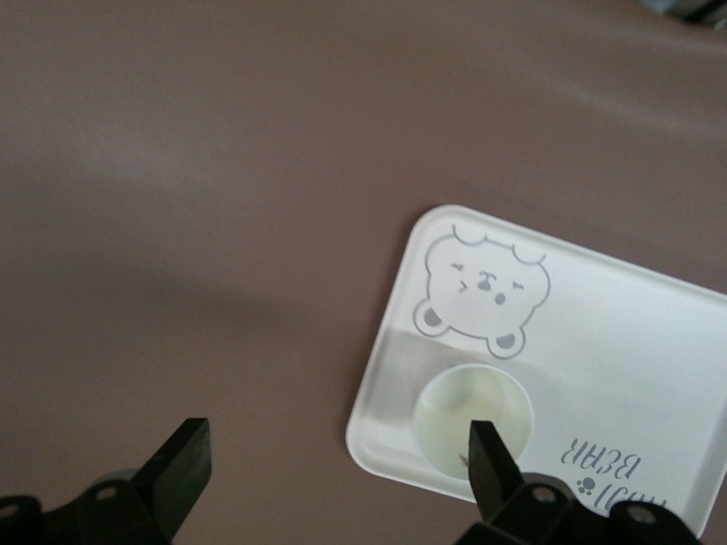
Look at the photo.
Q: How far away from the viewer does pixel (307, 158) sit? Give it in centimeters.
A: 33.9 cm
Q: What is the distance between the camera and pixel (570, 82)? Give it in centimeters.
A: 34.2 cm
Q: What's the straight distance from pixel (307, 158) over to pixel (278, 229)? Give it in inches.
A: 2.3 in
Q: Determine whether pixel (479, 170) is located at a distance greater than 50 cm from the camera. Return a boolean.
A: false
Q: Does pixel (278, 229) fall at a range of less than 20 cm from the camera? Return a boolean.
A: false
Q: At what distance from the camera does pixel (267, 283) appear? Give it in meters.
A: 0.345 m
